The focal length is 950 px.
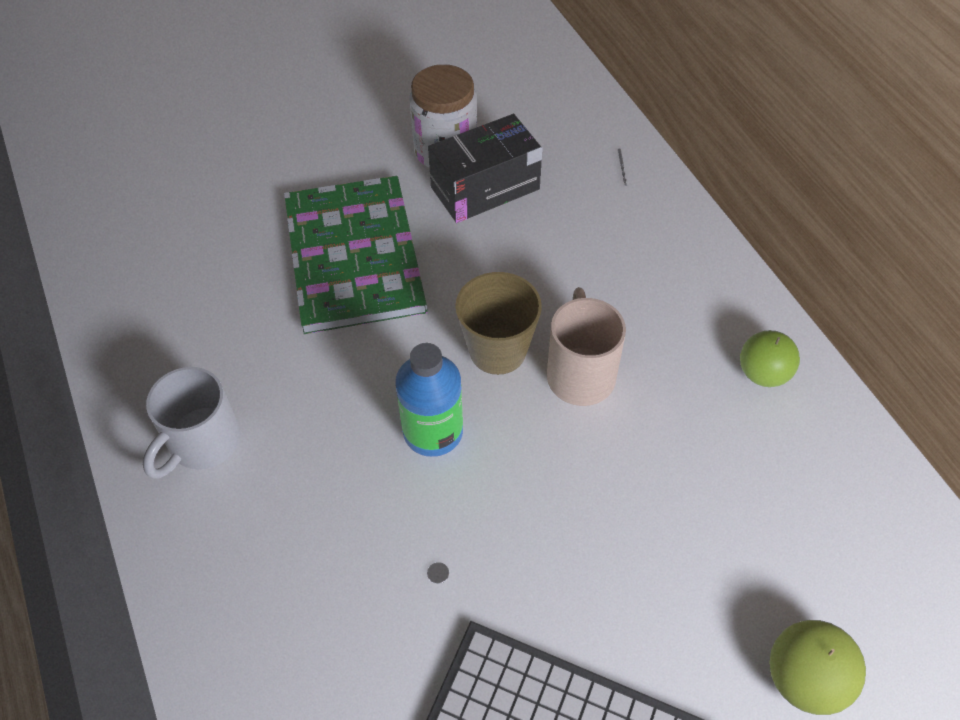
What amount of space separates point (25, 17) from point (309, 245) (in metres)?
0.649

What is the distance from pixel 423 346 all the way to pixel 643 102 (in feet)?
3.565

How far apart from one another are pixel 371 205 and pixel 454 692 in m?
0.588

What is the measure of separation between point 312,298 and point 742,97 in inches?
31.94

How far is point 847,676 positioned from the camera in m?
0.791

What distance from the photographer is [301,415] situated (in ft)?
3.327

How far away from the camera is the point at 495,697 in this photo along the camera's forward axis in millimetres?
833

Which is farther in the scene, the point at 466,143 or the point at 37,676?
the point at 37,676

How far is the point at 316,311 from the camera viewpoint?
107.1 cm

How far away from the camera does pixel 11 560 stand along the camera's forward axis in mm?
1861

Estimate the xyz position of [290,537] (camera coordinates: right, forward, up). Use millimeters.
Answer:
(-186, 937, -174)

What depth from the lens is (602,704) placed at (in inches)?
32.65

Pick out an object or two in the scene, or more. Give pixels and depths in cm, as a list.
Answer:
- mug (186, 409): 100.5 cm
- coin (438, 573): 91.3 cm

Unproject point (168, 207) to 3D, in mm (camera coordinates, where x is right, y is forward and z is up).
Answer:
(-386, 1183, 189)

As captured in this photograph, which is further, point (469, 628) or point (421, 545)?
point (421, 545)

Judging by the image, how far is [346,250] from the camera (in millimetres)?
1121

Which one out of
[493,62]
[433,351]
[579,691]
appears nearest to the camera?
[579,691]

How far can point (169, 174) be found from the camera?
47.81 inches
